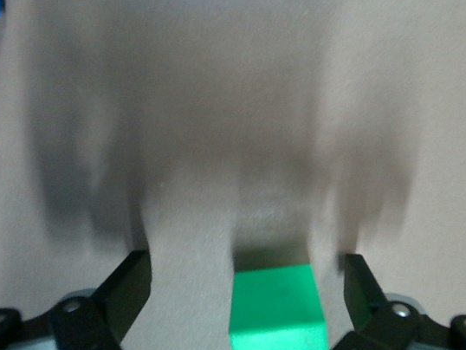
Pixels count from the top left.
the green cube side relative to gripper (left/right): Right
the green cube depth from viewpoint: 11.7 centimeters
